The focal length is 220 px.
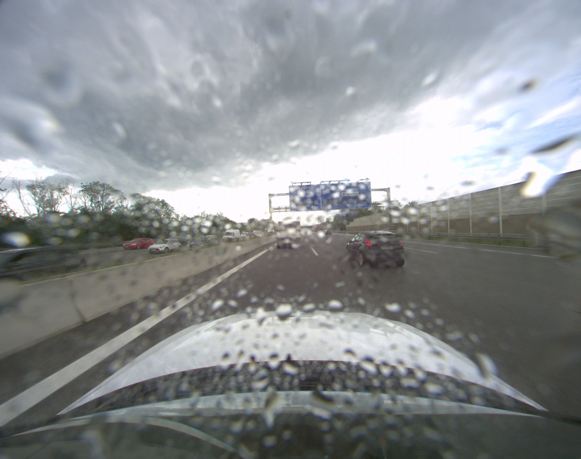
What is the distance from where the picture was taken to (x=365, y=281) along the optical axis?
652 centimetres

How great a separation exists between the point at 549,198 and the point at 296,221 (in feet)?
71.5

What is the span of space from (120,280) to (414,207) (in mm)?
44686

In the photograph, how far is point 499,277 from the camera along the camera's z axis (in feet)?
21.9

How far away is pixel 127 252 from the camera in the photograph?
85.1 ft

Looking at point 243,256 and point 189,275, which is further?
point 243,256

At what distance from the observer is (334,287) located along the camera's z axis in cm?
576

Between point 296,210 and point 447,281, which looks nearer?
point 447,281

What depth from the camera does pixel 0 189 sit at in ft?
155

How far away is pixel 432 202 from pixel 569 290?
3399 centimetres

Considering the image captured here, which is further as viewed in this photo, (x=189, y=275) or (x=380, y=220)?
(x=380, y=220)

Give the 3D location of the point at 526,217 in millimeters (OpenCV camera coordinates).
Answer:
(21814, -971, 20420)

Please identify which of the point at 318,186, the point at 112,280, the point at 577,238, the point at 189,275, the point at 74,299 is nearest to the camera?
the point at 74,299

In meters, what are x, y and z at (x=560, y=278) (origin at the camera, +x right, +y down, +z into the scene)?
(7.73, 1.44, 6.31)

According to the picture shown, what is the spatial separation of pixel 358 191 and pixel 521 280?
40.5m

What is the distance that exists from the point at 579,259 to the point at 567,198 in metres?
12.6

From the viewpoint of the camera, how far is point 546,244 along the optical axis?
685 inches

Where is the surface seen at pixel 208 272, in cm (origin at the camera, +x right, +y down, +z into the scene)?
(-320, 163, 809)

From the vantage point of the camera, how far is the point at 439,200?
108 feet

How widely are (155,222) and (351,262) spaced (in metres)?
82.6

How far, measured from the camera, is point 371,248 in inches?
283

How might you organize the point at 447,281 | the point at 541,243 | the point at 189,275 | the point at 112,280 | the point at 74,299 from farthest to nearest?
1. the point at 541,243
2. the point at 189,275
3. the point at 447,281
4. the point at 112,280
5. the point at 74,299

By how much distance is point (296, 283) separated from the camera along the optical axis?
6.29 meters
